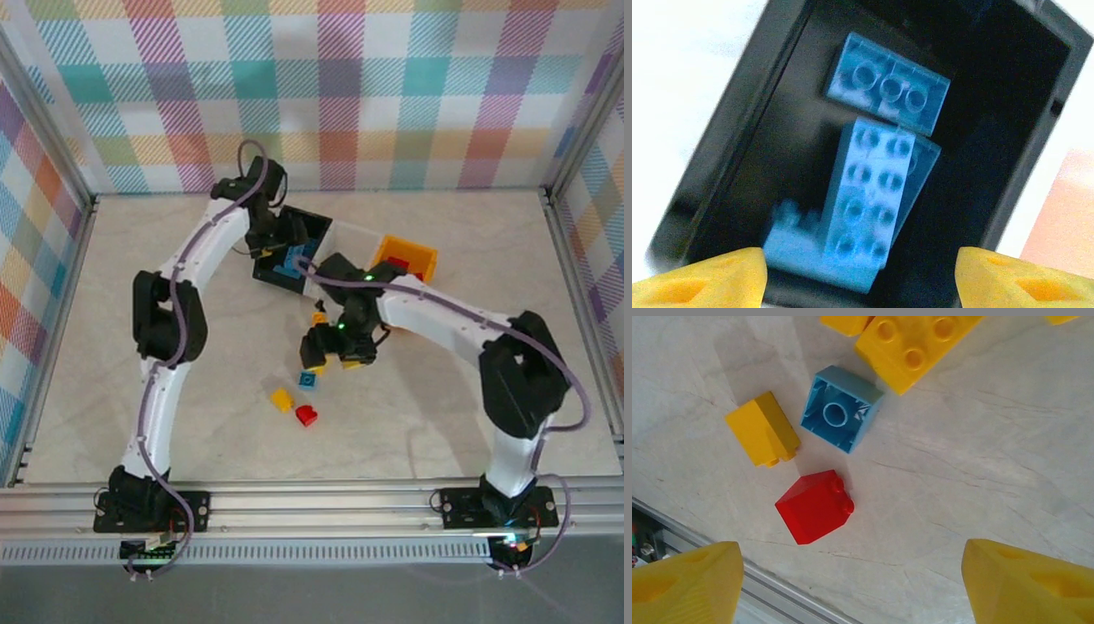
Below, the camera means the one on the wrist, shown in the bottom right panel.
Pointing the fingers straight at the upturned blue brick located at (841, 408) calls for a shift of 0.5 cm left and 1.6 cm up.
The fingertips would draw level with the small yellow brick located at (763, 428) after a forward move of 10.1 cm.
The along-axis distance from the fingertips to the upturned blue brick located at (841, 408) works out to 8.3 cm.
The left/right gap between the gripper fingers and the small yellow brick located at (763, 428) measures 5.1 cm left.
The sideways correction needed to align the end effector with the red brick located at (815, 508) is 2.0 cm left.
In the pointing direction, the distance still to close between the jaws and the red brick located at (815, 508) is 8.2 cm.
